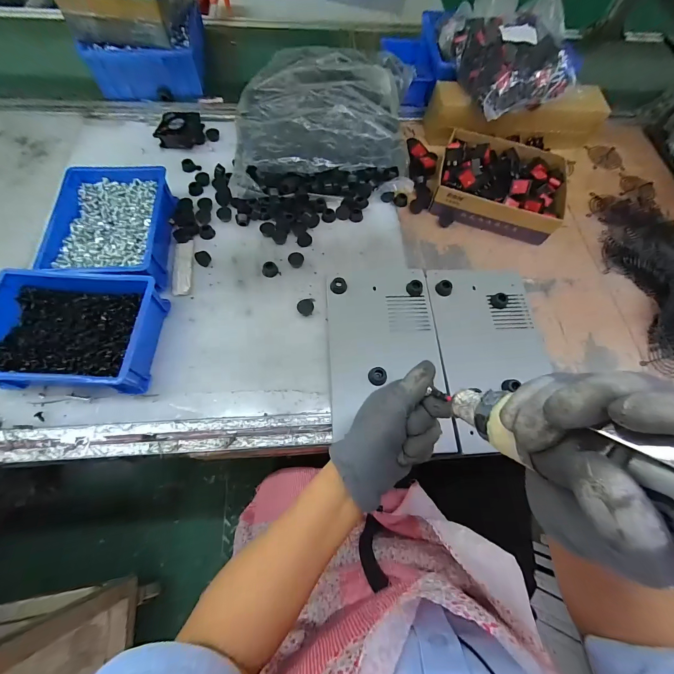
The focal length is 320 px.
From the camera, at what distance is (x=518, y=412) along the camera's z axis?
0.582 ft

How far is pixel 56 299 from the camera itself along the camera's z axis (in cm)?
43.7

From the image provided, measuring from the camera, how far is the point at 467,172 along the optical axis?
0.525 meters

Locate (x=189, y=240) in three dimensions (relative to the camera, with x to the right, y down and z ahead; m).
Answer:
(-0.241, -0.157, 0.522)

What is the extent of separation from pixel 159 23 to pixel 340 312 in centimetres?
60.0

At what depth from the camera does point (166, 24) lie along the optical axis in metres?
0.560

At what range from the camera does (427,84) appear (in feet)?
2.129

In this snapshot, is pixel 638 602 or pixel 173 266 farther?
pixel 173 266

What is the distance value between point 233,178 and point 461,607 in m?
0.594

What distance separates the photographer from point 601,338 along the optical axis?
0.493 meters

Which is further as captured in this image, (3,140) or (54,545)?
(54,545)

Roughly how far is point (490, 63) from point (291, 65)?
348 millimetres

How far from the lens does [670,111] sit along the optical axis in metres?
0.638

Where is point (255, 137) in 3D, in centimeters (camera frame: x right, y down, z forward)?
(-13.6, -33.3, 53.4)

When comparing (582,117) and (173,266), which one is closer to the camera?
(173,266)

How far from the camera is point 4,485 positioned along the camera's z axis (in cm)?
96.2

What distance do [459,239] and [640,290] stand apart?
304 mm

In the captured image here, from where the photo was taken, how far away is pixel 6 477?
0.967m

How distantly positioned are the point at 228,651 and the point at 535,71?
84.4 cm

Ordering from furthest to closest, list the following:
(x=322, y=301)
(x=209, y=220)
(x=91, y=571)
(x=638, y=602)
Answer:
(x=91, y=571) > (x=209, y=220) > (x=322, y=301) > (x=638, y=602)

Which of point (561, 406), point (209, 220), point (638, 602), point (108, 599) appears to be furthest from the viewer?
point (108, 599)

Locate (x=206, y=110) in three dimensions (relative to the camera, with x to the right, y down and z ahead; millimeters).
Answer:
(-265, -459, 647)

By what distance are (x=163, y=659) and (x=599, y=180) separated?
911 mm
